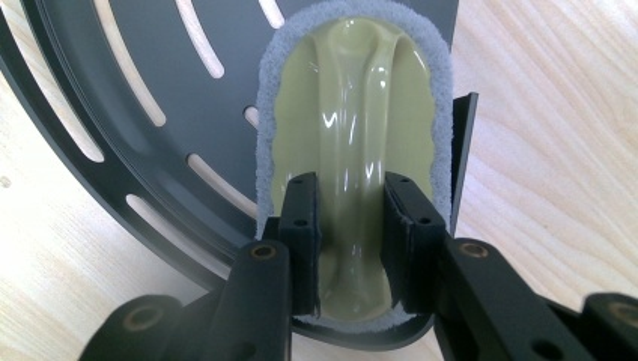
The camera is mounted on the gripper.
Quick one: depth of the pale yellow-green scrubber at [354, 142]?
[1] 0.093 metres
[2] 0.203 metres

[1] 0.093 metres

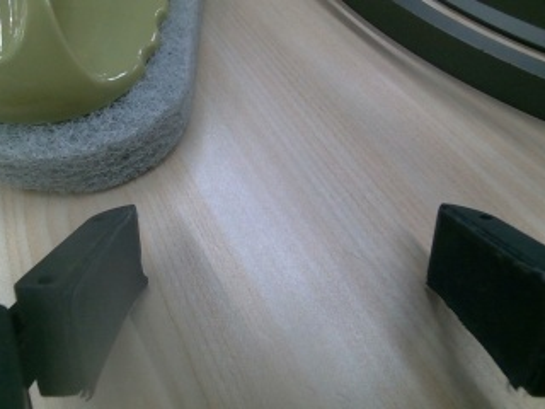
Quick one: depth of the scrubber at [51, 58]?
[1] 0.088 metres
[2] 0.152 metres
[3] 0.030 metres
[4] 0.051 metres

[1] 0.088 metres

